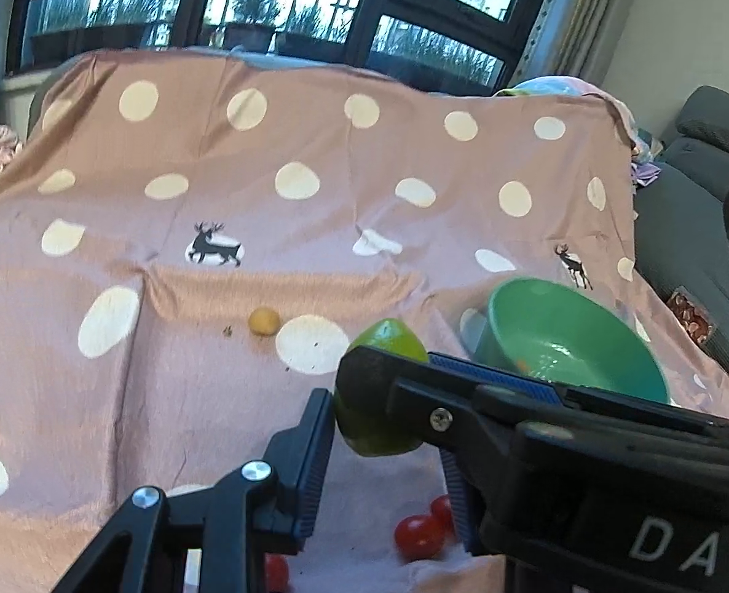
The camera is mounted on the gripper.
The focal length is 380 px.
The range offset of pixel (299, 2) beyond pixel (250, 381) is 27.8 inches.
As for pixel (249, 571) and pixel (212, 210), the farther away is pixel (212, 210).
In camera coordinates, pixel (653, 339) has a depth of 21.1 inches.
